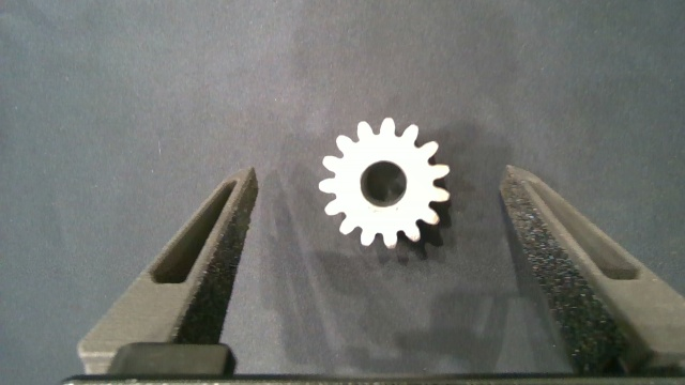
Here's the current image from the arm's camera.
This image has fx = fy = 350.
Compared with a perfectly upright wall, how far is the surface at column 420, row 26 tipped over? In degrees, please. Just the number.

90

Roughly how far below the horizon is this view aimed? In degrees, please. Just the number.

80

